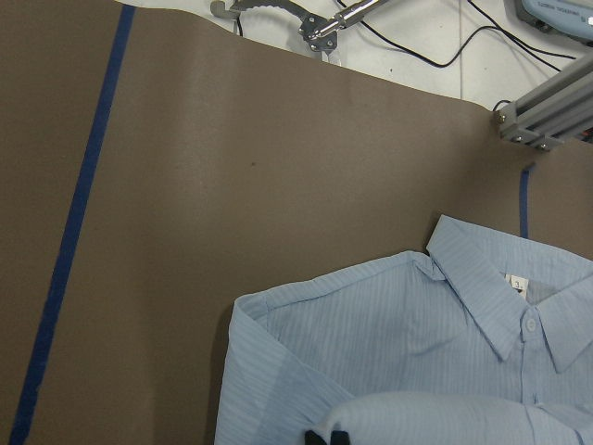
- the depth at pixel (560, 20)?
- It's roughly 25.4 inches from the lens.
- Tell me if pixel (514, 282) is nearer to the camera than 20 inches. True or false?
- True.
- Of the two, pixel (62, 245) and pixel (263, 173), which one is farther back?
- Pixel (263, 173) is further away.
